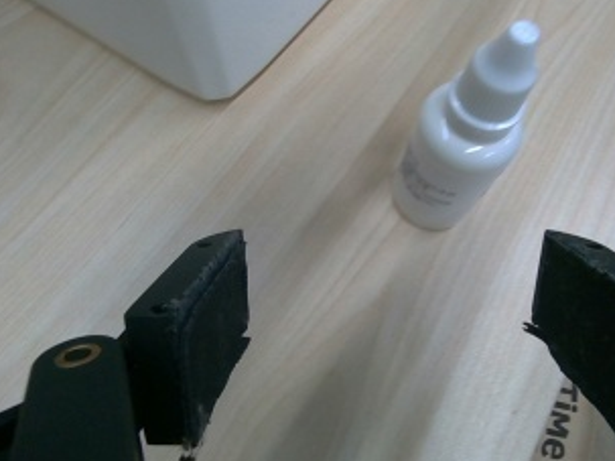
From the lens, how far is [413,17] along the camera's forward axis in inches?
7.93

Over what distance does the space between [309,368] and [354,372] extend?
15 mm

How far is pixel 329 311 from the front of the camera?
0.517 feet

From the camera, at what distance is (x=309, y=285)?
0.161 m

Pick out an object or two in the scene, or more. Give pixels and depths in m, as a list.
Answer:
- bottle [467,139]: 0.115 m

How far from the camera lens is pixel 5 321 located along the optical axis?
158 mm

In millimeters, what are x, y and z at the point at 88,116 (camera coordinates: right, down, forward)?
(-86, -45, 184)

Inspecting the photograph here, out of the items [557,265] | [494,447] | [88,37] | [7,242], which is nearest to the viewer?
[557,265]

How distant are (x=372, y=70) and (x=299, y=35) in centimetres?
3.6

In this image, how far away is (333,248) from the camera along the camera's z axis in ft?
0.541

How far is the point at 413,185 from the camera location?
14.5cm

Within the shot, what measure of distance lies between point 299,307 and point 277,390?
0.094ft

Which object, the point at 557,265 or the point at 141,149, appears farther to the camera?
the point at 141,149

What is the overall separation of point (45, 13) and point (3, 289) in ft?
0.398

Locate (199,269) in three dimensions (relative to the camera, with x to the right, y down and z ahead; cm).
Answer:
(-1.9, 0.7, 8.2)

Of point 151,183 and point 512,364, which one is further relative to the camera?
point 151,183

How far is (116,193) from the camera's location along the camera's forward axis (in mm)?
173

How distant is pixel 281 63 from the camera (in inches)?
7.57
